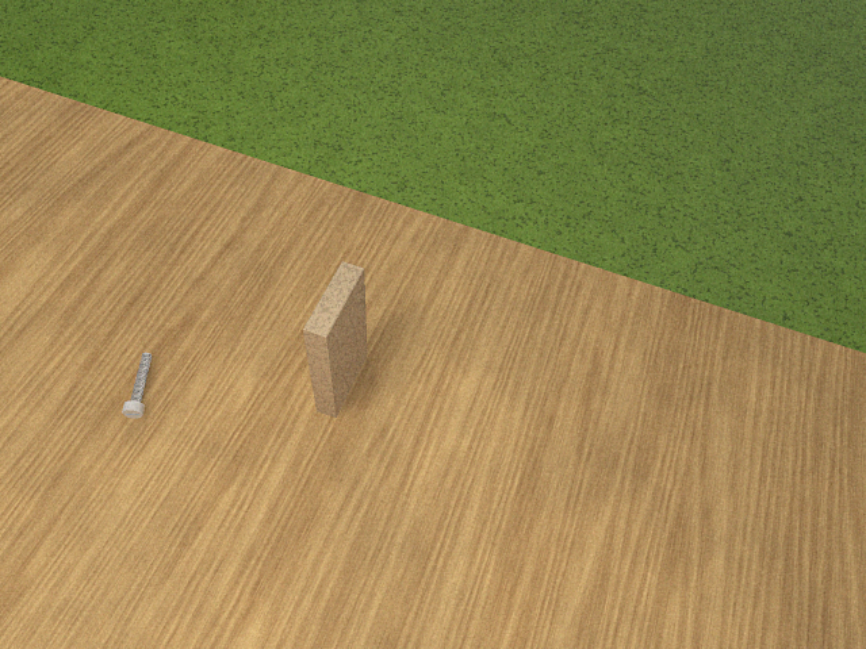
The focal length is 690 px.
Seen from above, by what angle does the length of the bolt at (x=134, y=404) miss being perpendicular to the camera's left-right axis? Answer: 6°
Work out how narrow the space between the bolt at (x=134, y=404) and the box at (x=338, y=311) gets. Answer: 13.0 cm
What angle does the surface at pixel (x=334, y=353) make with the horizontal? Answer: 90°
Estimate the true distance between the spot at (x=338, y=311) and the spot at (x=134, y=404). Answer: 18.7 cm
